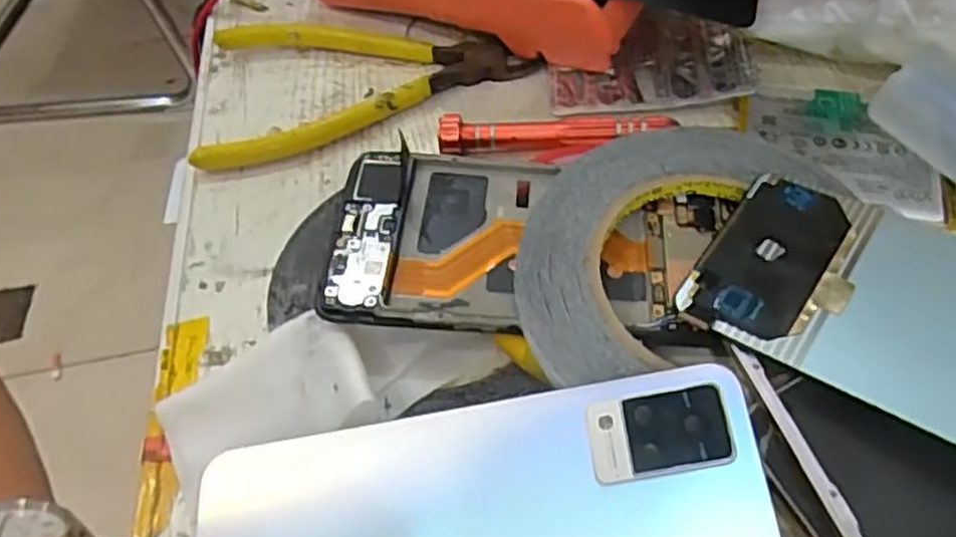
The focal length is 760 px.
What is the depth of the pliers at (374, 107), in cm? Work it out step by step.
Edge pixels: (189, 163), (542, 65)
Actual size across the line of sight ≈ 16.7 cm
Size in pixels = sqrt((542 - 189)^2 + (163 - 65)^2) = 366 px
Depth = focal length * actual size / size in pixels = 760 * 16.7 / 366 = 34.7 cm
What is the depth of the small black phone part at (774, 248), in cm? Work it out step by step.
Edge pixels: (790, 181), (709, 325)
Actual size across the line of sight ≈ 5.2 cm
Size in pixels = sqrt((790 - 709)^2 + (325 - 181)^2) = 165 px
Depth = focal length * actual size / size in pixels = 760 * 5.2 / 165 = 24.0 cm
